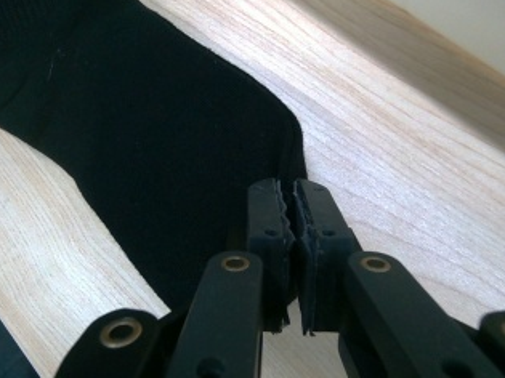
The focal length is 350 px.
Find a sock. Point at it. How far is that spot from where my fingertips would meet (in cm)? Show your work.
Where the fingertips would meet: pixel (283, 205), depth ≈ 11.2 cm
Sock: pixel (165, 130), depth ≈ 14.3 cm
Forward = object depth − fingertip depth = 14.3 − 11.2 = 3.1 cm
Right of the fingertips ≈ -4.6 cm
Down from the fingertips ≈ -2.9 cm
Total distance = √(forward² + right² + down²) = √(3.1² + (-4.6)² + (-2.9)²) = 6.3 cm
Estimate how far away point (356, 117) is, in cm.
14.0
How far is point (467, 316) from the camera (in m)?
0.120
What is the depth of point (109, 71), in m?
0.157
